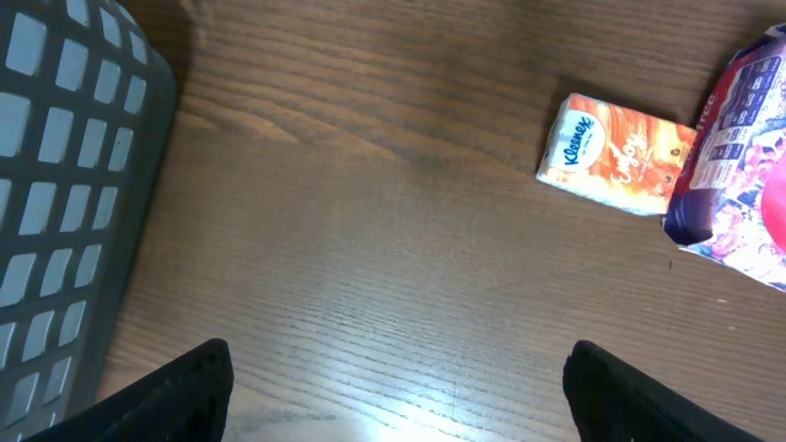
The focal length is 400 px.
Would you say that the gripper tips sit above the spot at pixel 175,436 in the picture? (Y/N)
Y

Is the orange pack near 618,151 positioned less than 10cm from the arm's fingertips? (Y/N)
N

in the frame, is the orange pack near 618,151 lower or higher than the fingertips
higher

